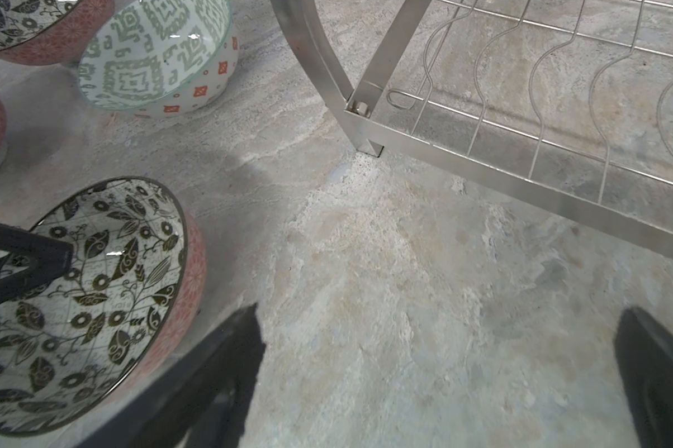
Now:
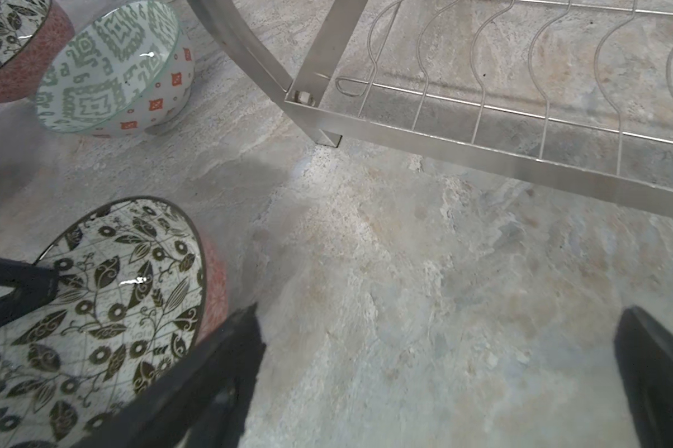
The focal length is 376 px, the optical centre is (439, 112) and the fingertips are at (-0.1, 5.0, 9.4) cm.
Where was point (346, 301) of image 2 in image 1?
[381, 318]
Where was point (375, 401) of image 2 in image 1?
[407, 426]
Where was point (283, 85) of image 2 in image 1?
[343, 93]
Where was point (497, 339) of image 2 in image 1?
[536, 378]
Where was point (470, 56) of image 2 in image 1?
[519, 81]
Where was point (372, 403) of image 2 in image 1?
[404, 427]
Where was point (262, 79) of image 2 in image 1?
[322, 83]
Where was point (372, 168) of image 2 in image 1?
[413, 184]
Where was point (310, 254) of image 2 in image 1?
[346, 264]
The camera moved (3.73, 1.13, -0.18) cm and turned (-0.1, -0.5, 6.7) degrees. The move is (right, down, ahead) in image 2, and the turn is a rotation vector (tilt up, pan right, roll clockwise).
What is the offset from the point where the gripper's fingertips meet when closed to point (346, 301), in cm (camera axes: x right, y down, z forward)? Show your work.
Match in image 1: (381, 318)
Lens distortion: small
With the camera's turn undone = (381, 318) rotated by (0.1, 0.5, -6.7) degrees = (409, 322)
Parallax in x = 409 - 346 = 63 px
Pixels from centre = 409 - 439 = -30 px
Depth = (focal length * move right - pixels from centre * move ahead) / parallax = (376 * 3.73 - (-30) * (-0.18)) / 63 = (1402.48 - 5.4) / 63 = 1397.08 / 63 = 22.2 cm
Right of the camera ≈ -5.5 cm
Down from the camera ≈ 10.4 cm
Offset = (right, down, depth) - fingertips = (-5.5, 10.4, 22.2) - (-0.1, 5.0, 9.4) = (-5.4, 5.4, 12.8) cm
Is that point where the fingertips would close? no
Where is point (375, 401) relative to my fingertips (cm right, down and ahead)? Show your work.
Match in image 1: (407, 426)
Lens distortion: small
With the camera's turn undone = (407, 426) rotated by (0.1, 0.5, -6.7) degrees = (447, 426)
Parallax in x = 447 - 375 = 72 px
Pixels from centre = 447 - 439 = 8 px
Depth = (focal length * move right - pixels from centre * move ahead) / parallax = (376 * 3.73 - 8 * (-0.18)) / 72 = (1402.48 - (-1.44)) / 72 = 1403.92 / 72 = 19.5 cm
Right of the camera ≈ -3.3 cm
Down from the camera ≈ 14.1 cm
Offset = (right, down, depth) - fingertips = (-3.3, 14.1, 19.5) - (-0.1, 5.0, 9.4) = (-3.2, 9.1, 10.1) cm
Is that point where the fingertips would close? no
